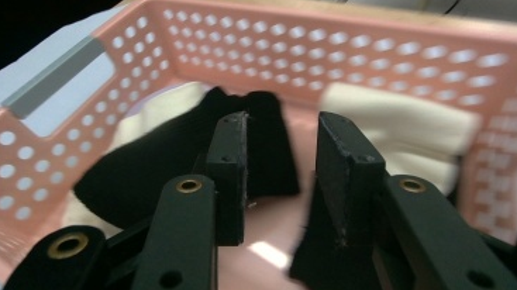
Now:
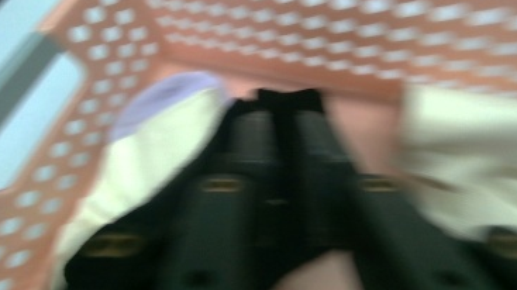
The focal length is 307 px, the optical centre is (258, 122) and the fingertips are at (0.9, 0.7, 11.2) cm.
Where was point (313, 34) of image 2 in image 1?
[278, 56]
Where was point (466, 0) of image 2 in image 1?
[367, 32]
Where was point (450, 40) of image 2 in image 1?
[365, 61]
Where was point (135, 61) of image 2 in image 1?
[152, 71]
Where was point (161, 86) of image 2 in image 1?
[166, 89]
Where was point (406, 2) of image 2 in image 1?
[333, 33]
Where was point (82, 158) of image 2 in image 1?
[102, 131]
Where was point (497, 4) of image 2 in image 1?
[386, 36]
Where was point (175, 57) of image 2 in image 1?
[182, 74]
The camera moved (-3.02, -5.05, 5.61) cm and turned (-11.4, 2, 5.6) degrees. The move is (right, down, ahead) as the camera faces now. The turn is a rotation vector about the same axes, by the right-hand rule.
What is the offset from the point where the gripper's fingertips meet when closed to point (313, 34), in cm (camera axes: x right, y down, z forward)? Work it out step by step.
Match in image 1: (278, 56)
Lens distortion: small
With the camera's turn undone = (278, 56) rotated by (11.4, -2, -5.6) degrees = (258, -13)
Disparity in x = 258 - 313 = -55 px
Pixels from centre = 258 - 258 = 0 px
Depth = (focal length * move right - pixels from centre * move ahead) / disparity = (307 * (-3.02) - 0 * 5.61) / (-55) = (-927.14 - 0) / (-55) = -927.14 / (-55) = 16.9 cm
Right of the camera = (x - centre x) * depth / focal length = (313 - 258) * 16.9 / 307 = 3.0 cm
Down from the camera = (y - centre y) * depth / focal length = (34 - 122) * 16.9 / 307 = -4.8 cm
Offset = (right, down, depth) - fingertips = (3.0, -4.8, 16.9) - (0.9, 0.7, 11.2) = (2.1, -5.5, 5.7) cm
Between the fingers? no
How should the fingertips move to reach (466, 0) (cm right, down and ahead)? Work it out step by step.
Match in image 1: (367, 32)
Lens distortion: small
With the camera's turn undone = (367, 32) rotated by (11.4, -2, -5.6) degrees = (351, -49)
Disparity in x = 351 - 466 = -115 px
Pixels from centre = 351 - 258 = 93 px
Depth = (focal length * move right - pixels from centre * move ahead) / disparity = (307 * (-3.02) - 93 * 5.61) / (-115) = (-927.14 - 521.73) / (-115) = -1448.87 / (-115) = 12.6 cm
Right of the camera = (x - centre x) * depth / focal length = (466 - 258) * 12.6 / 307 = 8.5 cm
Down from the camera = (y - centre y) * depth / focal length = (0 - 122) * 12.6 / 307 = -5.0 cm
Offset = (right, down, depth) - fingertips = (8.5, -5.0, 12.6) - (0.9, 0.7, 11.2) = (7.6, -5.7, 1.4) cm
Between the fingers? no
